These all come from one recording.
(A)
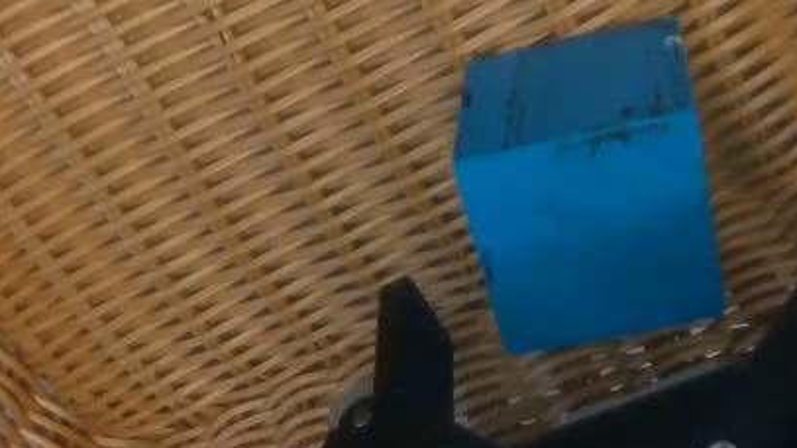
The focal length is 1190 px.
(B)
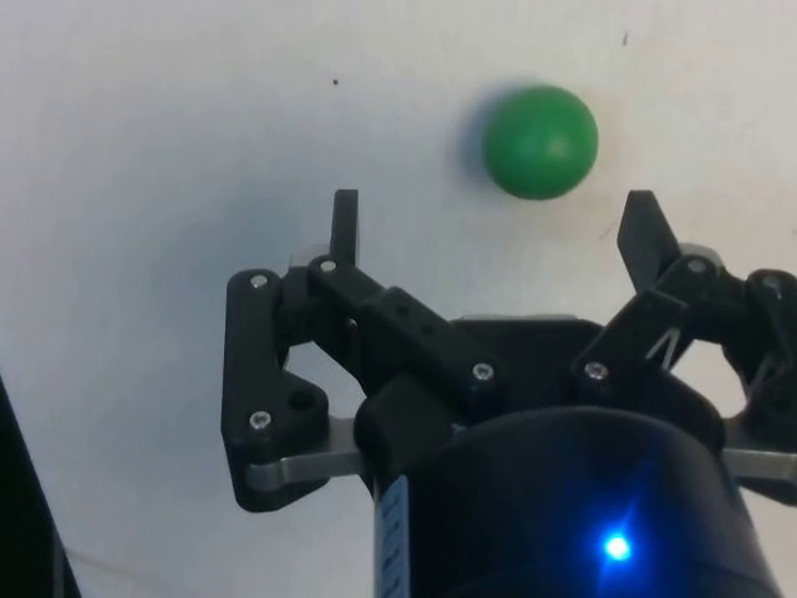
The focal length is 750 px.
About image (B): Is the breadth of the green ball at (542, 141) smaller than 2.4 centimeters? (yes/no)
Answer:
No.
